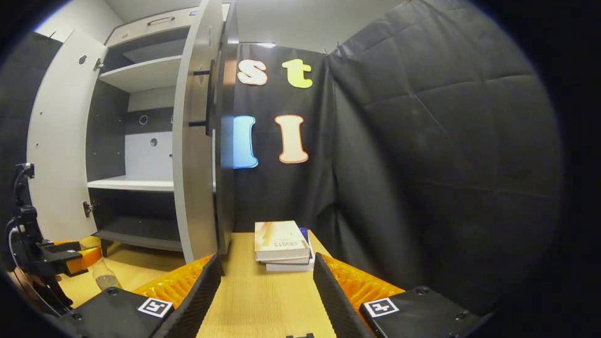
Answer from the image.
Q: The spot at pixel [346, 314] and the spot at pixel [187, 182]: how much farther off is the second one? In cm, please. Number only.
A: 18.3
Q: How far away does the spot at pixel [394, 80] sit from the point where this was shot? In cm, please. Number only.
A: 72.9
Q: Nearer to camera: the spot at pixel [306, 55], or the spot at pixel [135, 137]?
A: spot at pixel [135, 137]
Q: What is the depth value of the spot at pixel [264, 303]? In cm, please. Number only.
A: 40.2
Q: Quick one: depth of the spot at pixel [206, 226]? In cm, please. Number only.
A: 35.9
Q: How far do you reckon the spot at pixel [346, 314] is from the spot at pixel [306, 55]? In cm, please. Number only.
A: 154.9
Q: Please determine how far apart the spot at pixel [187, 182] and the spot at pixel [135, 137] are. In cm, please. Number only.
A: 70.6
